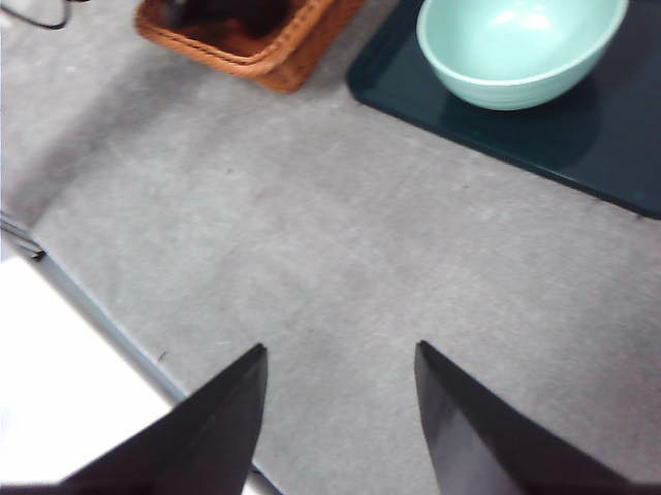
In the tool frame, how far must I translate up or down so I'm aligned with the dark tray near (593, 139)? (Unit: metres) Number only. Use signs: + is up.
0.028

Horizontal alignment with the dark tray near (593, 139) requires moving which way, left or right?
right

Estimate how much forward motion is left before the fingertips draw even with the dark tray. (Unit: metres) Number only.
0.199

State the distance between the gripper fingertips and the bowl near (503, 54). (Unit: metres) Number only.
0.304

